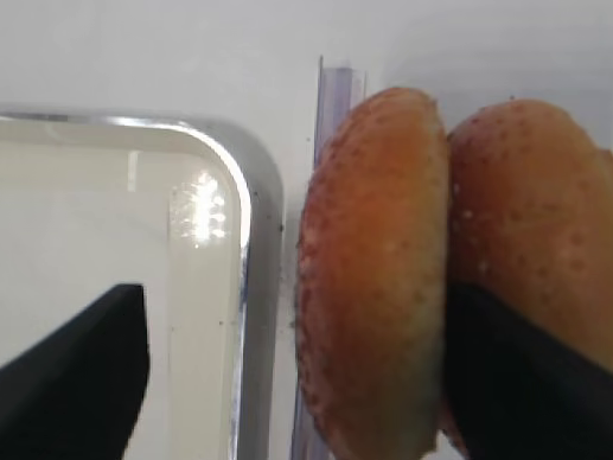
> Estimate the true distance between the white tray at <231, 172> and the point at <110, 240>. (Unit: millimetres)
58 mm
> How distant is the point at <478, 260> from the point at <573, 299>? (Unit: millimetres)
19 mm
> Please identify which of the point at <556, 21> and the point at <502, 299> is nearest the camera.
The point at <502, 299>
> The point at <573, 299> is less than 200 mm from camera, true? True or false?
True
